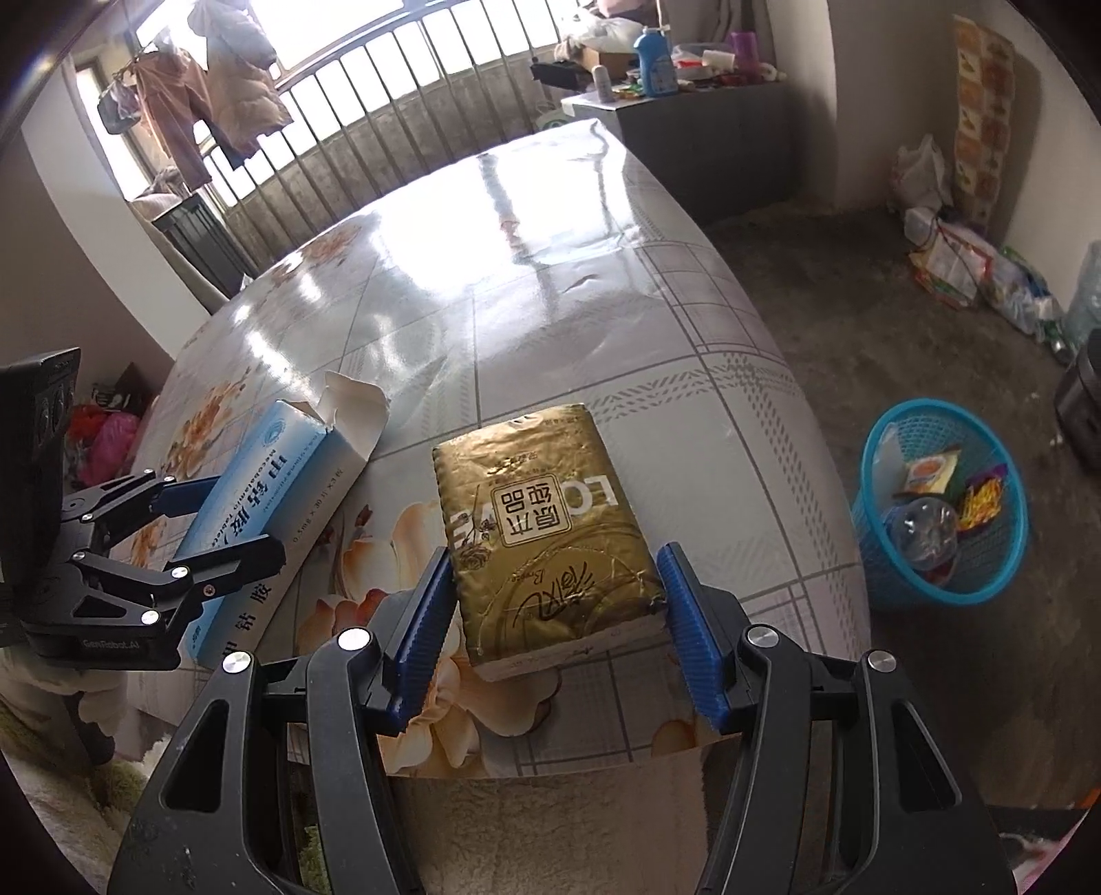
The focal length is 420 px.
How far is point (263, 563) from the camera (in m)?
0.133
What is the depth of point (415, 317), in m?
0.239
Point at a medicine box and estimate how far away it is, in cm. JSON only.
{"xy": [290, 474], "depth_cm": 15.1}
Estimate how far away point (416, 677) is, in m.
0.075
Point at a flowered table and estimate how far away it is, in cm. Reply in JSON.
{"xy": [550, 288], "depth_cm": 21.4}
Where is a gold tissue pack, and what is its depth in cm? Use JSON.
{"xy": [544, 531], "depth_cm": 10.8}
